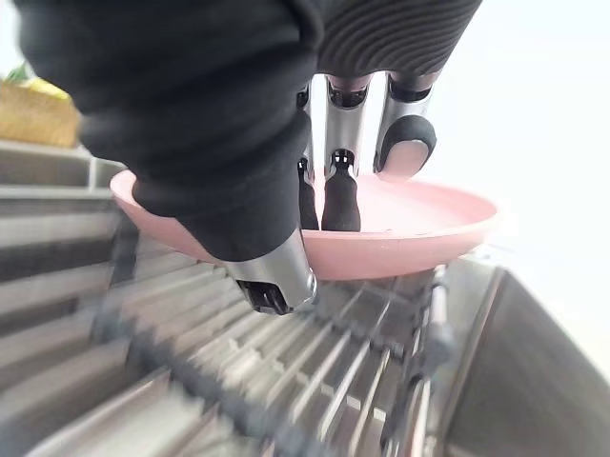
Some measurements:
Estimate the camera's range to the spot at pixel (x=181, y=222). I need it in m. 0.06 m
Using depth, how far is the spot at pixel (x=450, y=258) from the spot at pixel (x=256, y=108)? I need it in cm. 9 cm
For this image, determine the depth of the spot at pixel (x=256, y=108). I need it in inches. 2 in
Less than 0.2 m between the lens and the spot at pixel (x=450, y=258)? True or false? True
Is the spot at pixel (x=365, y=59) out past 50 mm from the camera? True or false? True
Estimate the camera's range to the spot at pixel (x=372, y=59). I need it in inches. 3 in
